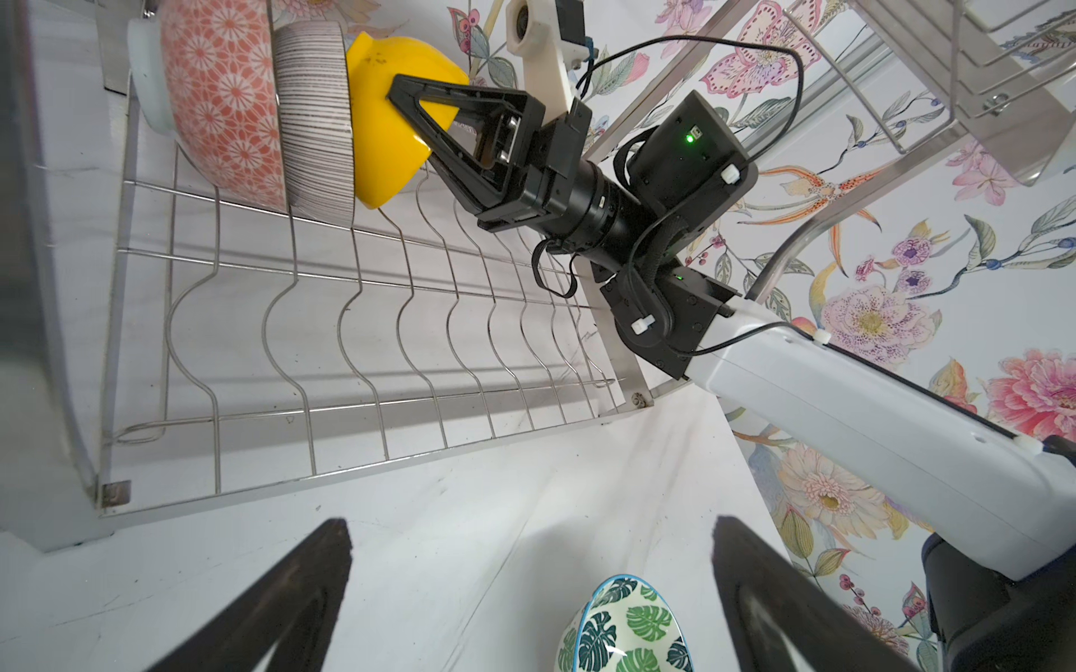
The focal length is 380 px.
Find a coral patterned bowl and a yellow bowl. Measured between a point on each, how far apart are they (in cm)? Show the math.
Coral patterned bowl: at (214, 33), depth: about 16.6 cm
Yellow bowl: at (390, 148), depth: about 21.9 cm
Gap in the image plane: about 6.2 cm
Depth gap = 21.9 - 16.6 = 5.3 cm
Total distance = sqrt(gap in the image plane^2 + depth gap^2) = sqrt(6.2^2 + 5.3^2) = 8.2 cm
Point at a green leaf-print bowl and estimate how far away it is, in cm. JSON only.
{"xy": [622, 635], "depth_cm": 28.8}
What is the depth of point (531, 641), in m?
0.262
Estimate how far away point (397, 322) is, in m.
0.293
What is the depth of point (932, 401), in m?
0.198
